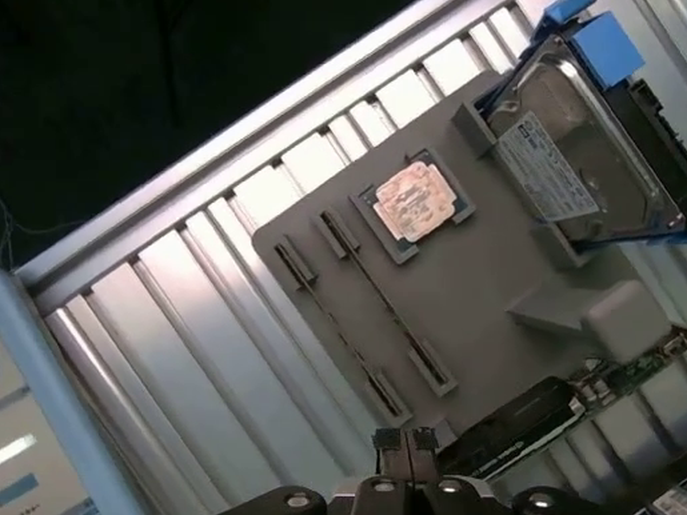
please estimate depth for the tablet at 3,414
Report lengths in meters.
0.347 meters
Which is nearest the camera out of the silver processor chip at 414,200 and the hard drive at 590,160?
the hard drive
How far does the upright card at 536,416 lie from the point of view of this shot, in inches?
11.2 inches
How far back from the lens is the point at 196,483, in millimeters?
370 millimeters
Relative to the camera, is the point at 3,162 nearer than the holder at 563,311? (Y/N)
N
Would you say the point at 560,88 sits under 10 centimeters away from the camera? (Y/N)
N
